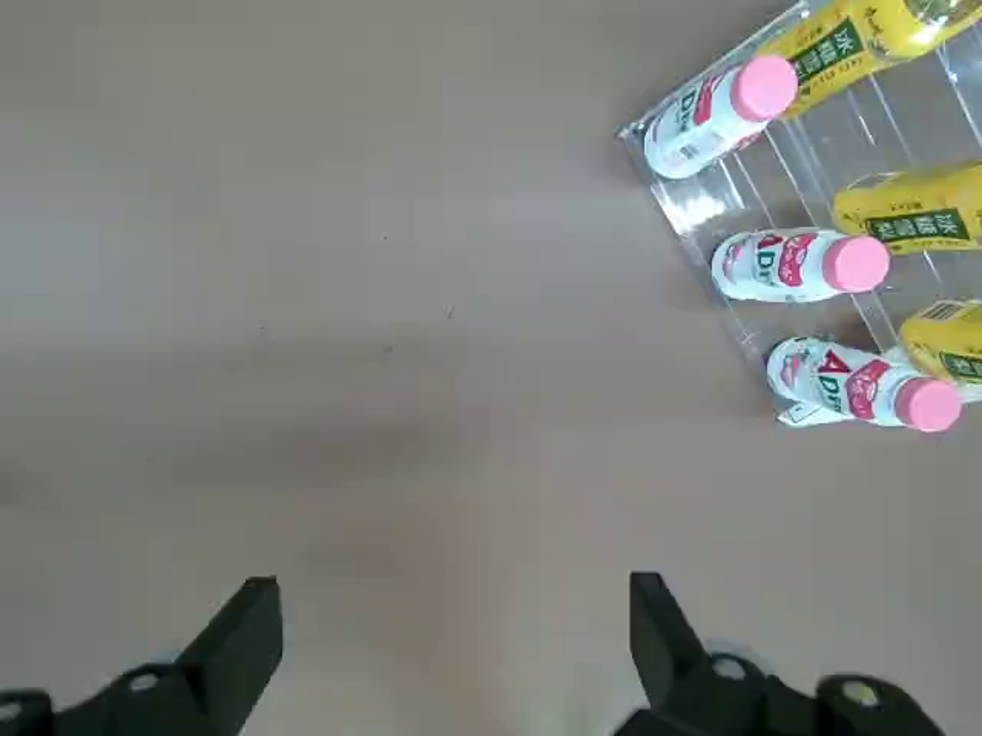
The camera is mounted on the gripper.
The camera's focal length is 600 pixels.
Looking down the gripper's axis, how far ahead of the tips is the round pink cap seen at (929, 402)?
[A] 0.276 m
[B] 0.444 m
[A] 0.276 m
Is the white bottle seen at (724, 111) on the gripper's right or left side?
[A] right
[B] left
[A] right
left or right of the jaws: the round pink cap seen at (929, 402)
[A] left
[B] right
[B] right
How far away along the pointing direction is the white bottle seen at (724, 111) from the gripper fingertips?
[A] 2.669 m
[B] 1.272 m
[C] 0.289 m
[D] 0.606 m
[C] 0.289 m
Along the gripper frame's vertical axis, how far is the white bottle seen at (724, 111) from where the gripper points?
[A] up 0.207 m
[B] down 0.207 m
[A] up 0.207 m
